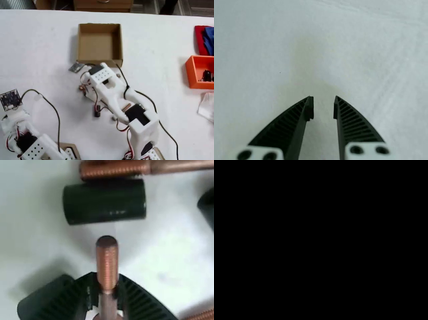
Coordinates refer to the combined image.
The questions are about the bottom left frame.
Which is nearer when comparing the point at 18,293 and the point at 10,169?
the point at 10,169

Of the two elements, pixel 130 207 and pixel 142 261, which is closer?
pixel 130 207

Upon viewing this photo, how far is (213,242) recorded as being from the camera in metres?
0.115

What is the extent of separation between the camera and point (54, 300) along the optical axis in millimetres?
107

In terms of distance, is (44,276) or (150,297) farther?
(44,276)

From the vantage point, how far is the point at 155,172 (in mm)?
96

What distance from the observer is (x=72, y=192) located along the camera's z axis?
0.326ft

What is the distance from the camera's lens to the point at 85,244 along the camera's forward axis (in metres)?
0.121

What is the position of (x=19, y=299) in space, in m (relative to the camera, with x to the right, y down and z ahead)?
(-0.053, 0.036, 0.145)

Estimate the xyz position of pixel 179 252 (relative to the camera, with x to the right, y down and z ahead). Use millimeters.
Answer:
(37, 6, 119)

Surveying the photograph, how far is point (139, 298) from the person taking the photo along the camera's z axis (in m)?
0.106

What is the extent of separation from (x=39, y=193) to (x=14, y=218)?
0.064 feet

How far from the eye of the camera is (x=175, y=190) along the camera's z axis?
0.104 meters

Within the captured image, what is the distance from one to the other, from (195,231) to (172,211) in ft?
0.050

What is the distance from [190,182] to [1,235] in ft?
0.310

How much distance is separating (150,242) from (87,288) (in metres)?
0.039

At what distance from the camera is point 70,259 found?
0.126 metres

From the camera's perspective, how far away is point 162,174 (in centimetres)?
9.7

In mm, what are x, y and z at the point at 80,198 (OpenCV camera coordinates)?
(-11, -17, 98)

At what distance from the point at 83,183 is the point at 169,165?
36 mm

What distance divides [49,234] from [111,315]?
0.174 ft
